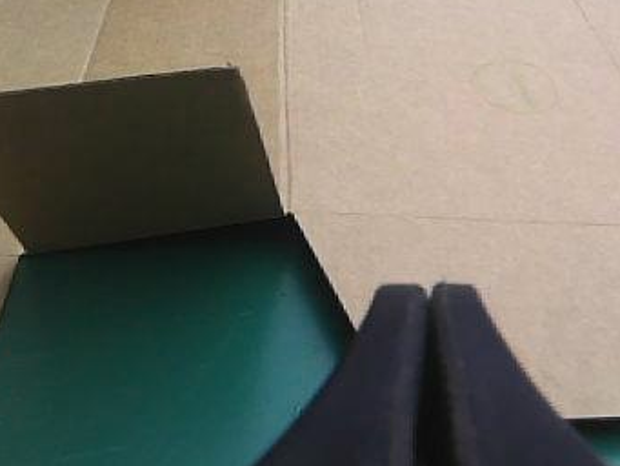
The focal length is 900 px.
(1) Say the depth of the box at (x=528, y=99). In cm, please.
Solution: 44.3
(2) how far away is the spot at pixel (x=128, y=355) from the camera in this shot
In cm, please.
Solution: 31.6
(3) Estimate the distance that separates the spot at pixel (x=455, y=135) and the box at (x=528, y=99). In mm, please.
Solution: 55
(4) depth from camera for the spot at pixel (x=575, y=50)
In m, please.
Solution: 0.484
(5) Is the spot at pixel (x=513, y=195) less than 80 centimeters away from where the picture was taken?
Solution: yes
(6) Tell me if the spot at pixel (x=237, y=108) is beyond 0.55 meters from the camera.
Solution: no
